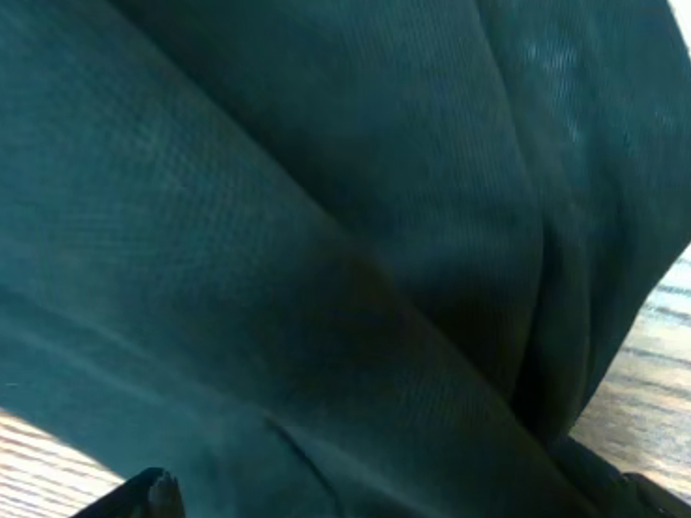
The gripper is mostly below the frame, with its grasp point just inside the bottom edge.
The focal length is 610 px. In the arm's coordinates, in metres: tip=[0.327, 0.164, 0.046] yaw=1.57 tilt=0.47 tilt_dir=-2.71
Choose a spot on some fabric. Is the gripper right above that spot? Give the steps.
Fabric: at (255, 202)
Spot straight below the gripper: (400, 482)
Gap right in the picture ~ -0.019 m
Gap up in the picture ~ 0.047 m
Picture right, in the arm's axes = (cos(yaw), sin(yaw)) = (cos(1.57), sin(1.57)) = (0.001, 1.000)
Picture up, in the arm's axes = (-sin(yaw), cos(yaw)) = (-1.000, 0.001)
Move = gap right * picture right + gap up * picture up = -0.019 * (0.001, 1.000) + 0.047 * (-1.000, 0.001) = (-0.047, -0.019) m
New position = tip + move = (0.327, 0.164) + (-0.047, -0.019) = (0.280, 0.145) m
Distance to move = sqrt((-0.047)**2 + (-0.019)**2) = 0.051 m
Lined up (within 0.02 m)? 0.051 >= 0.02, so no
